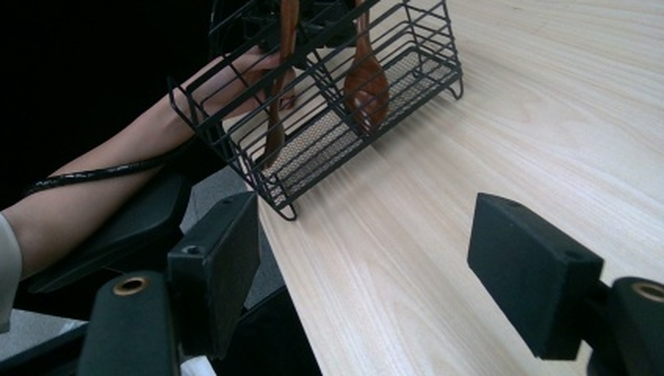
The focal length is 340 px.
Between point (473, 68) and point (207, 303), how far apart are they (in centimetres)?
33.9

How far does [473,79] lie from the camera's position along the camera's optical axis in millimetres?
322

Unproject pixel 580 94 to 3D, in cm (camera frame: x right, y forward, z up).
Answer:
(19.1, 25.9, 7.1)

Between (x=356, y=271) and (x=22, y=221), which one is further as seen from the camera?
(x=22, y=221)

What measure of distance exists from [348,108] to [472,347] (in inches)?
7.98

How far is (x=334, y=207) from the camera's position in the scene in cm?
30.8

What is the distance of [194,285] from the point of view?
68 mm

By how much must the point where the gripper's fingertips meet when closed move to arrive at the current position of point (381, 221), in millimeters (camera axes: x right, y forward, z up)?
(32, 164, -21)

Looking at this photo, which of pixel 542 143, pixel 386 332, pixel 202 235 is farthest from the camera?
pixel 542 143

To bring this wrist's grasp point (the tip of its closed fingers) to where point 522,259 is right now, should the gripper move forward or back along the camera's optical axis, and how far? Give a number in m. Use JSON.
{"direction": "back", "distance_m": 0.035}

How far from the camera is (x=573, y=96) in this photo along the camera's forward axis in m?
0.261

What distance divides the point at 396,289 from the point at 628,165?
0.168 m

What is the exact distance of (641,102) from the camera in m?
0.234

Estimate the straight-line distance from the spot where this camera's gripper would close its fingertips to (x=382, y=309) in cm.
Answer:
14.6

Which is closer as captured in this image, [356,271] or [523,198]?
[523,198]

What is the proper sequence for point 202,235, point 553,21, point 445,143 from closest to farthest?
point 202,235 → point 445,143 → point 553,21

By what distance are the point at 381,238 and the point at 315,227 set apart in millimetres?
65

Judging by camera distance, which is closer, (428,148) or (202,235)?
(202,235)

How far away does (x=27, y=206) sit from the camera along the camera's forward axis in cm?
37.0

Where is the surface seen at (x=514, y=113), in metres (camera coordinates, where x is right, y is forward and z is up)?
(0.150, 0.277, 0.061)

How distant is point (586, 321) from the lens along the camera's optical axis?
0.216ft

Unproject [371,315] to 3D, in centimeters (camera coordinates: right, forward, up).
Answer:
(2.8, 23.5, -8.8)

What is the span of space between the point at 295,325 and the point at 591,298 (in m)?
0.391

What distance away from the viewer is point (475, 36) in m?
0.356

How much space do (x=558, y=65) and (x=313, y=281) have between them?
0.273 meters

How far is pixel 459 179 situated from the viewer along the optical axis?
26.6 cm

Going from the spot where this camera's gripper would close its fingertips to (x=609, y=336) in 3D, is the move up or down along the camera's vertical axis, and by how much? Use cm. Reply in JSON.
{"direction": "down", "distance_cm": 2.0}
